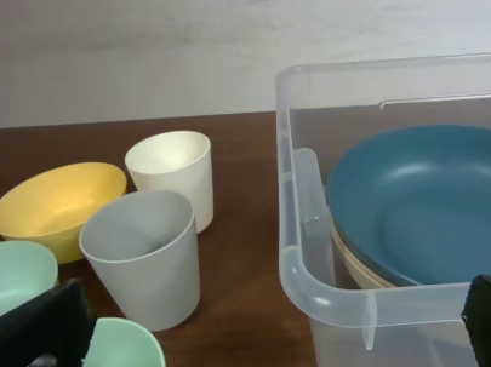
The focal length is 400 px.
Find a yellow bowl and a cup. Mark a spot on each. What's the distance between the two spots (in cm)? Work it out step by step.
Yellow bowl: at (43, 212), depth ≈ 40.1 cm
Cup: at (169, 159), depth ≈ 37.8 cm
Offset across the image ≈ 14.7 cm
Depth offset = 40.1 - 37.8 = 2.3 cm
Total distance = sqrt(offset across the image^2 + depth offset^2) = sqrt(14.7^2 + 2.3^2) = 14.9 cm
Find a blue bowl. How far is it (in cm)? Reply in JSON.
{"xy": [463, 201], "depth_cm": 34.7}
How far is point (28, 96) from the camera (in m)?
0.643
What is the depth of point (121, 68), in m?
0.609
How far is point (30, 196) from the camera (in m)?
0.392
